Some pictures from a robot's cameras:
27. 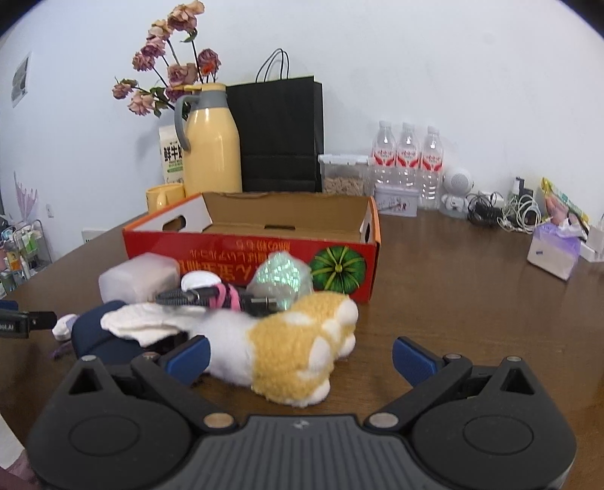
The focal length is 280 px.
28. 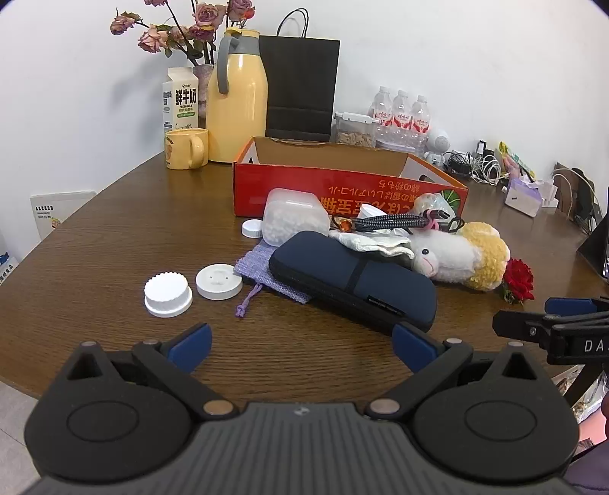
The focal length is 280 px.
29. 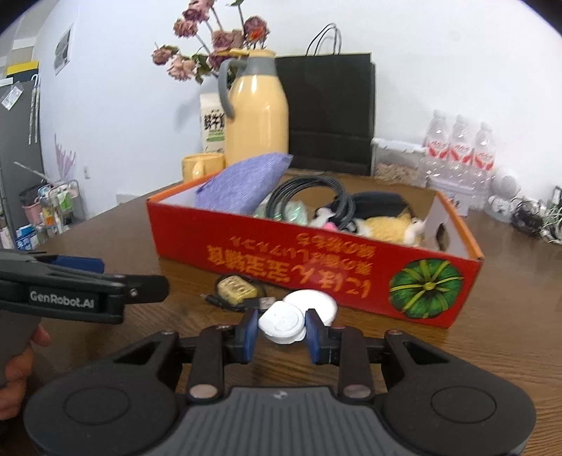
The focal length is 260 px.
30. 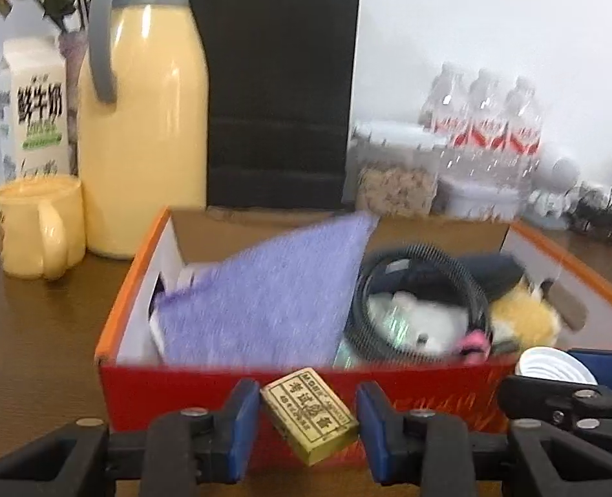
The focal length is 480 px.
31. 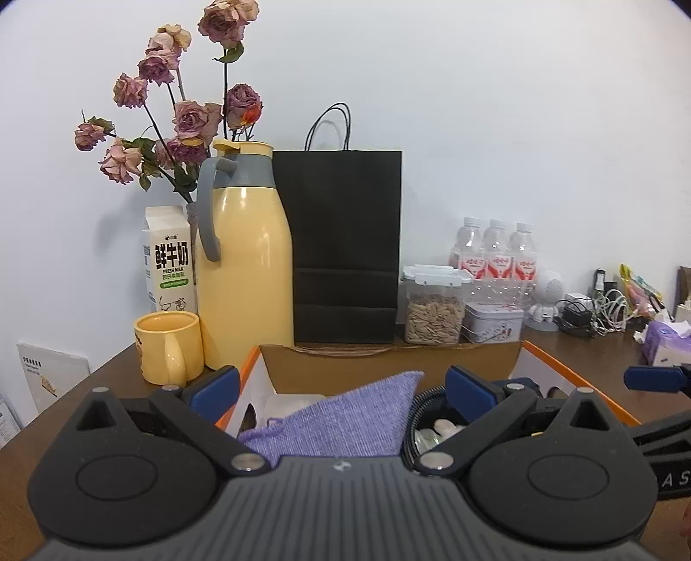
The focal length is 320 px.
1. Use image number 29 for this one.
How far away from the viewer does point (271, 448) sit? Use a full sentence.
The photo places point (271, 448) at a depth of 3.9 cm.
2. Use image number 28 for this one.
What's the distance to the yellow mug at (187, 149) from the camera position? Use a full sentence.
The yellow mug at (187, 149) sits 51.2 cm from the camera.
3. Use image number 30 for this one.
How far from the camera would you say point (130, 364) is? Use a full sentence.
The depth of point (130, 364) is 19.1 cm.
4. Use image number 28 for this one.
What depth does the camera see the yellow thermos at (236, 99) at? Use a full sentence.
The camera sees the yellow thermos at (236, 99) at a depth of 52.0 cm.
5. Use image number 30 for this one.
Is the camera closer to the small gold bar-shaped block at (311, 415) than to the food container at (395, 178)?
Yes
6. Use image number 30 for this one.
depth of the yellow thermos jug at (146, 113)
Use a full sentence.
From the lens, the yellow thermos jug at (146, 113) is about 42.7 cm away.
